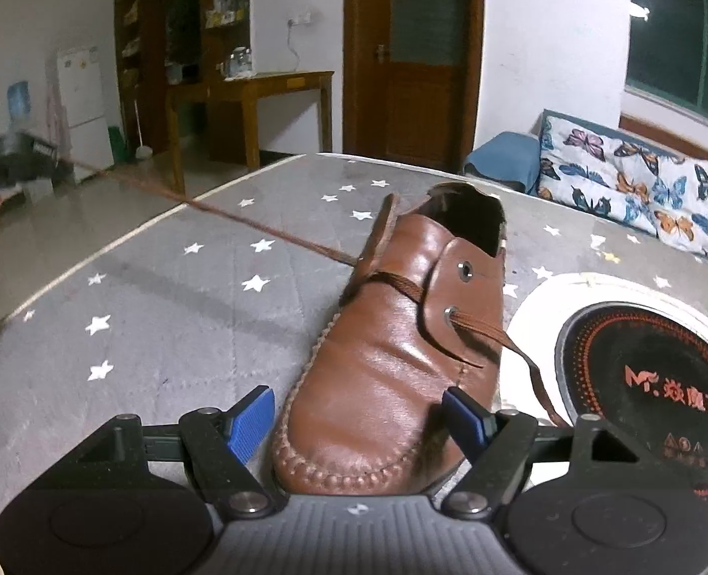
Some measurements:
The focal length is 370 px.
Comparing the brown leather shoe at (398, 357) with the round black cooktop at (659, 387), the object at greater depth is the round black cooktop.
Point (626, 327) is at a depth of 0.274 m.
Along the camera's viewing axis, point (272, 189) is 0.513 m out.
